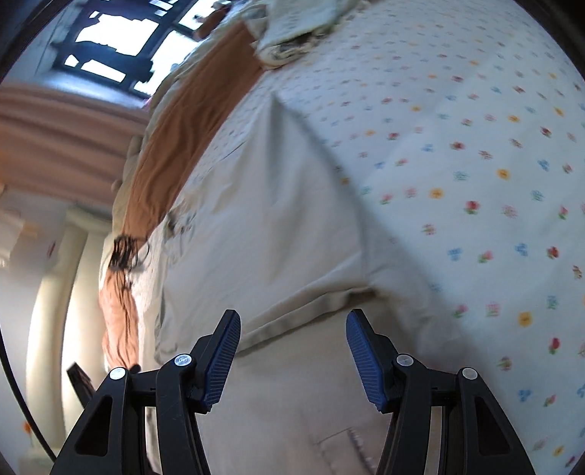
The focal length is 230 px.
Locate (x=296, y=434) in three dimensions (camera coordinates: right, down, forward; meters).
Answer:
(0.003, 0.140, 0.124)

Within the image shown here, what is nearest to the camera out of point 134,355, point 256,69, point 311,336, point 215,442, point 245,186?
point 311,336

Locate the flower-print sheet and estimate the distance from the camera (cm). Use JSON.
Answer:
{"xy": [479, 184], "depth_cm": 10.0}

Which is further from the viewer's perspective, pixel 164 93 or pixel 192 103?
pixel 164 93

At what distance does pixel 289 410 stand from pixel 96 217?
2026 millimetres

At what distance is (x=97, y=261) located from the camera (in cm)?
122.3

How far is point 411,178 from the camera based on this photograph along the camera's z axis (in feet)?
0.446

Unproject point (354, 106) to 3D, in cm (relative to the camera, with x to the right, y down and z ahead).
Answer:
(5.9, -12.9, 19.7)

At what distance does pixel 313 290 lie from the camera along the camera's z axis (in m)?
0.144

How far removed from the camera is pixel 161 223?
691 mm

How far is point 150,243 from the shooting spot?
0.710 meters

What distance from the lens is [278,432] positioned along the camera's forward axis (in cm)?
13.4

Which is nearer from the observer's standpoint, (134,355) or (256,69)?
(256,69)

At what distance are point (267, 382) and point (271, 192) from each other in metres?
0.186

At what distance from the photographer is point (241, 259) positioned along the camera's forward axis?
9.84 inches

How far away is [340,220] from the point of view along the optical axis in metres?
0.158

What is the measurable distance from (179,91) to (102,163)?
118.4cm

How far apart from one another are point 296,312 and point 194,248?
11.32 inches
